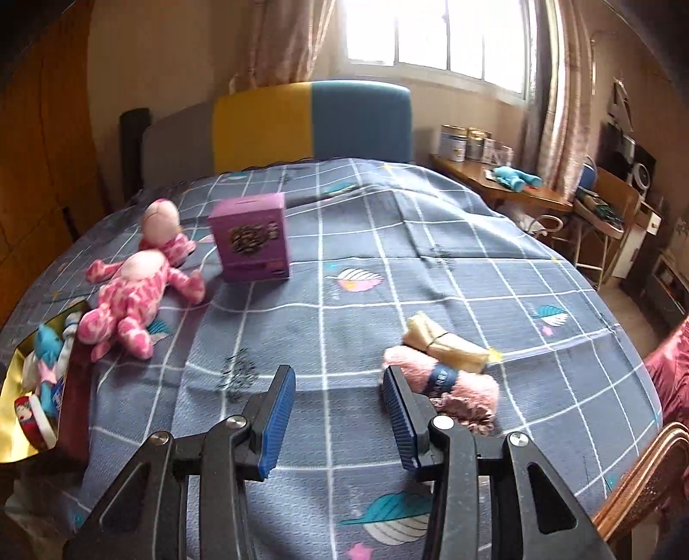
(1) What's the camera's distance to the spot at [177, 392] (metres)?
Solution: The spot at [177, 392] sits about 0.244 metres away.
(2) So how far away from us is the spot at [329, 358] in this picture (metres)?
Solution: I'd say 0.291 metres.
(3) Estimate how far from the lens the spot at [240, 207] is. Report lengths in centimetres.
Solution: About 31.9 centimetres from the camera.
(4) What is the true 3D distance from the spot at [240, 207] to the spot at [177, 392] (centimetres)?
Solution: roughly 24.4 centimetres
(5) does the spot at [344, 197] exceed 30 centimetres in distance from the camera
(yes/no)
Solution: Yes.
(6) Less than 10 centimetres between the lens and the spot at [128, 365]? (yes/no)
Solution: No.
